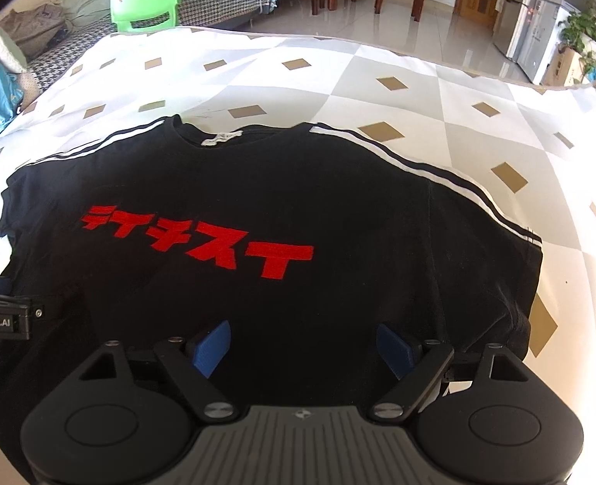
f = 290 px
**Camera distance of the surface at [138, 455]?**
About 1.4 in

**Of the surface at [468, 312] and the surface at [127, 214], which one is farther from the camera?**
The surface at [127, 214]

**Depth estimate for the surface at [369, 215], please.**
About 8.4 in

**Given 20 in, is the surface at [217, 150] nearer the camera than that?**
Yes

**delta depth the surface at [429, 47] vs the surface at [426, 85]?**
About 38.7 in

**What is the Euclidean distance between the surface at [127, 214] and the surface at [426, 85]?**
About 19.7 in

